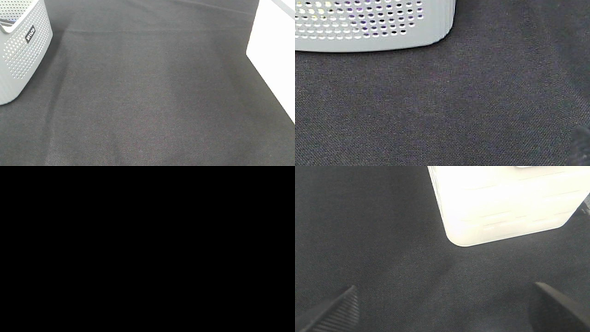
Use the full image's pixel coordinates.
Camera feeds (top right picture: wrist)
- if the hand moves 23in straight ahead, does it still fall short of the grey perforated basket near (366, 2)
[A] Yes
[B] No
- B
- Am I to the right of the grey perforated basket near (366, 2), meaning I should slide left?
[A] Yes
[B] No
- A
